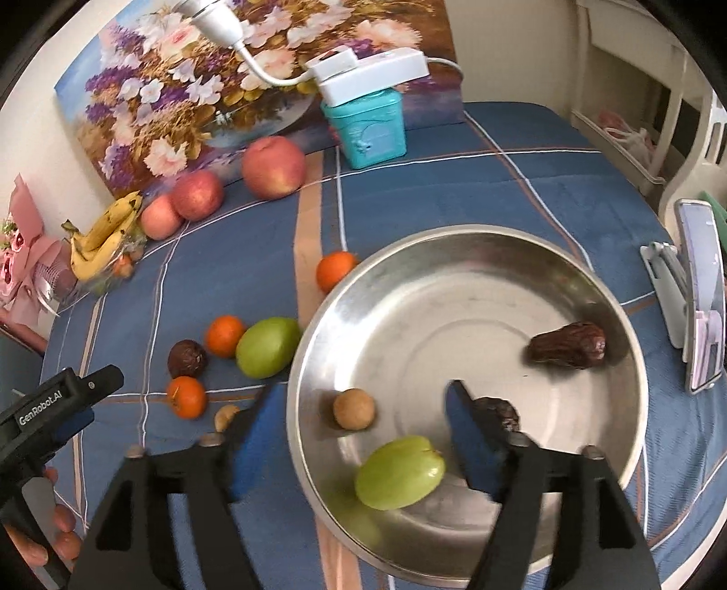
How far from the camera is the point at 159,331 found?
0.26 metres

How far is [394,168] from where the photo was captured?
277mm

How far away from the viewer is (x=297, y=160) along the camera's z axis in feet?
0.90

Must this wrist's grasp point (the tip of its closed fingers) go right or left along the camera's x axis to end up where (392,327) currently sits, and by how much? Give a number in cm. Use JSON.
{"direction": "right", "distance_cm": 2.0}

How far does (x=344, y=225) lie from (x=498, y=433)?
0.22 metres

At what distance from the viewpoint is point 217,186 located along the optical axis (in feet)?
1.03

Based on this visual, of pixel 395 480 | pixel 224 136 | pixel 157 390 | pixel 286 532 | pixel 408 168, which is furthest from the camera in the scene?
pixel 224 136

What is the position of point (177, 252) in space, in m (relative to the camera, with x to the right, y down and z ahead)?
(-0.247, -0.080, 0.307)

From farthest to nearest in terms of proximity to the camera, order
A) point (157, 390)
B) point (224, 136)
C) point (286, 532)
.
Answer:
1. point (224, 136)
2. point (157, 390)
3. point (286, 532)

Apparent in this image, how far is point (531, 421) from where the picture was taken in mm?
146

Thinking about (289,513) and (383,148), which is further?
(383,148)

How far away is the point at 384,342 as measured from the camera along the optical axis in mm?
194

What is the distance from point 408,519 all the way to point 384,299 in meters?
0.15

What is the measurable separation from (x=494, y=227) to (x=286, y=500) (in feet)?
0.80

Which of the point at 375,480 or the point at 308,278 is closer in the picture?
the point at 375,480

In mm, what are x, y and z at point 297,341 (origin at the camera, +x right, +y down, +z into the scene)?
(-47, 21, 198)

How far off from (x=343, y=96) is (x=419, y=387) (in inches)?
10.79

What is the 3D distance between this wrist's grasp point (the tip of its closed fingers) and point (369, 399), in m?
0.04

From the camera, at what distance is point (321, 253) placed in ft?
0.77

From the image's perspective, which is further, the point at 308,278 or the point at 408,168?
the point at 408,168

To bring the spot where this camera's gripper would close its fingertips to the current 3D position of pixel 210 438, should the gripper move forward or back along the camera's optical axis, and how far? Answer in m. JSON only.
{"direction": "back", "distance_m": 0.058}

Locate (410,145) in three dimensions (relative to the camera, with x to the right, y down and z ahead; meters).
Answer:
(0.060, -0.207, 0.299)

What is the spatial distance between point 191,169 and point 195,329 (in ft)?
0.88

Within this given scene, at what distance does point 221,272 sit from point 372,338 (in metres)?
0.18

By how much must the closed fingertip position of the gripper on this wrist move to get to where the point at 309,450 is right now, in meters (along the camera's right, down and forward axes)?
(-0.032, 0.044, 0.017)

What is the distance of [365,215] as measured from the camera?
0.804ft

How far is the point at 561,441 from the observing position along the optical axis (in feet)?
0.44
